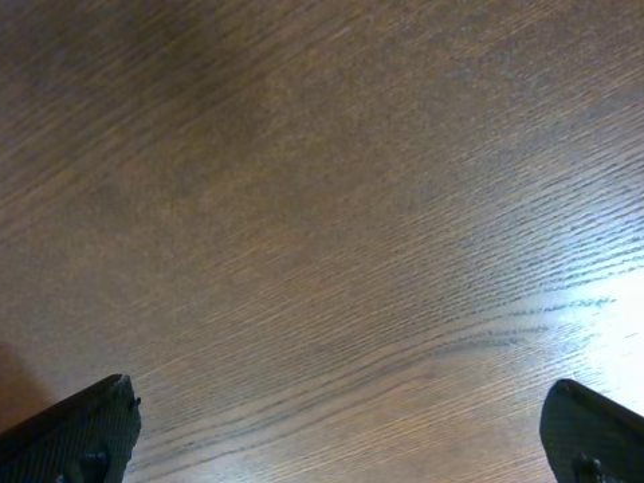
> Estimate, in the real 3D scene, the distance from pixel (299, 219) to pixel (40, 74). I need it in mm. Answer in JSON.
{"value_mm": 140}
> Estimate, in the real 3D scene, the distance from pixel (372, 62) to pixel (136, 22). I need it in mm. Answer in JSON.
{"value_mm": 107}
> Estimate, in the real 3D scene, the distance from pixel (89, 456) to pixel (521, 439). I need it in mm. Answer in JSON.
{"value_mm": 230}
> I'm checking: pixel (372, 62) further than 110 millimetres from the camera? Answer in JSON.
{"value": true}
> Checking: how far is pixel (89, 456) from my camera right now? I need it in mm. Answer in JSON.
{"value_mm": 80}
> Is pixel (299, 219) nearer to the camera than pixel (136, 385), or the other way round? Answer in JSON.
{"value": "pixel (299, 219)"}
